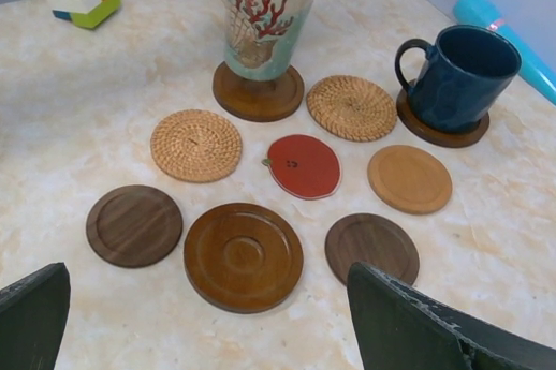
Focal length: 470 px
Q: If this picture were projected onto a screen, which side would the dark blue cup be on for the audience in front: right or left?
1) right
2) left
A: 1) right
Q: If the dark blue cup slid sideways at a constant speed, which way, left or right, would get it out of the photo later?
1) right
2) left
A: 2) left
